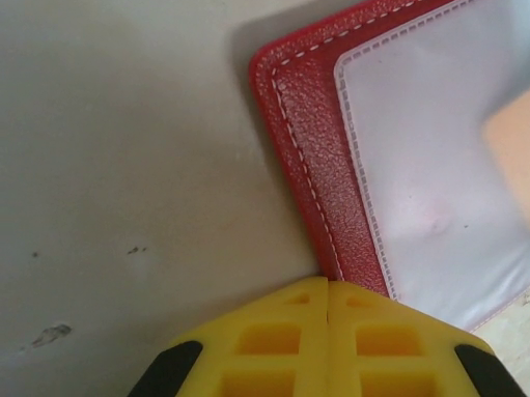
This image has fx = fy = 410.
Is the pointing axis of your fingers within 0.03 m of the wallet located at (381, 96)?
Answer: No.
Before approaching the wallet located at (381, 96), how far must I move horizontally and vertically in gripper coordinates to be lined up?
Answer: Right: 0.010 m; up: 0.047 m.
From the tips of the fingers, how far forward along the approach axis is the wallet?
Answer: Approx. 0.007 m.
